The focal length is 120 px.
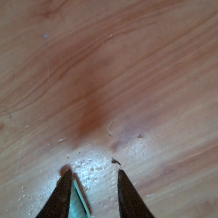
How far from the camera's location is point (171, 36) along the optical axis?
0.102 metres

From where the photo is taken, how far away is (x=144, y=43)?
3.96 inches

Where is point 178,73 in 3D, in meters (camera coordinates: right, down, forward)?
(0.056, -0.028, 0.109)

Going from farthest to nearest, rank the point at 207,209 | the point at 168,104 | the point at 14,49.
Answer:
the point at 207,209
the point at 168,104
the point at 14,49

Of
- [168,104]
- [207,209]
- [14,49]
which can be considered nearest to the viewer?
[14,49]

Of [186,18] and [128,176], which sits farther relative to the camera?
[128,176]

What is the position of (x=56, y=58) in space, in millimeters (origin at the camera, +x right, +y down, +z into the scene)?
(-43, -38, 94)

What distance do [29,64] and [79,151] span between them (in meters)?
0.082

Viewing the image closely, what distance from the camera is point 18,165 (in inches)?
4.28

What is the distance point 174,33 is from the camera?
10.2 centimetres

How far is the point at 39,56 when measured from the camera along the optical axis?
92mm

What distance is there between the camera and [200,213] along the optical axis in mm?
144

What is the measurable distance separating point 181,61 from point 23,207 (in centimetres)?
19.5

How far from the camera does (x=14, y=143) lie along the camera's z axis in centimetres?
10.4

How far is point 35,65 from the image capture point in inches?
3.65

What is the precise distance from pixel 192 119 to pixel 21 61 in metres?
0.152

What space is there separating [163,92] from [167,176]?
78 millimetres

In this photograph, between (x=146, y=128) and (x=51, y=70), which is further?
(x=146, y=128)

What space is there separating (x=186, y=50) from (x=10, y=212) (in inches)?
8.52

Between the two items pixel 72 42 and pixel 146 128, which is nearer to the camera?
pixel 72 42

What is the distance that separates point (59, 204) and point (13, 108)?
0.081 m

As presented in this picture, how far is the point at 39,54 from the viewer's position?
0.092 m

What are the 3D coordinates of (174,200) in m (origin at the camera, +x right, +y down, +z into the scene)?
(0.065, 0.087, 0.137)
